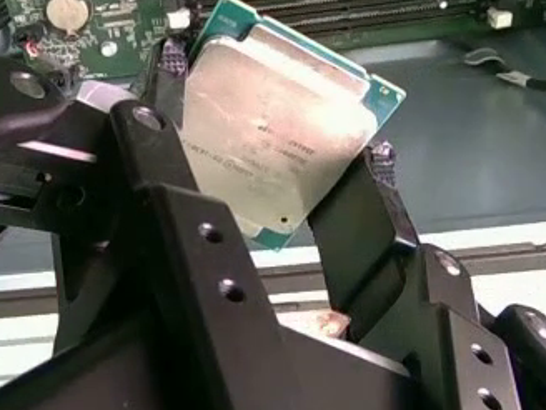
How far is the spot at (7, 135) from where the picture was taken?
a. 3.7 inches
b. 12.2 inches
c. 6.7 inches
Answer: a. 3.7 inches
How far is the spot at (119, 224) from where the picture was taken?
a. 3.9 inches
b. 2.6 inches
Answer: a. 3.9 inches
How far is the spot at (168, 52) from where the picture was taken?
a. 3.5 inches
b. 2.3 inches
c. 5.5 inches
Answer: c. 5.5 inches
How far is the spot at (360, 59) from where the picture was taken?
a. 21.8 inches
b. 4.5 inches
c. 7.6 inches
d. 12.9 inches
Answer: d. 12.9 inches
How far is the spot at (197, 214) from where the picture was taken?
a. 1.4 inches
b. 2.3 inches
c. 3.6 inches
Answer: c. 3.6 inches
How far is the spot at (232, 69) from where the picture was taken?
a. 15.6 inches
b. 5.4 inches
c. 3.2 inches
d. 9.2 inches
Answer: b. 5.4 inches
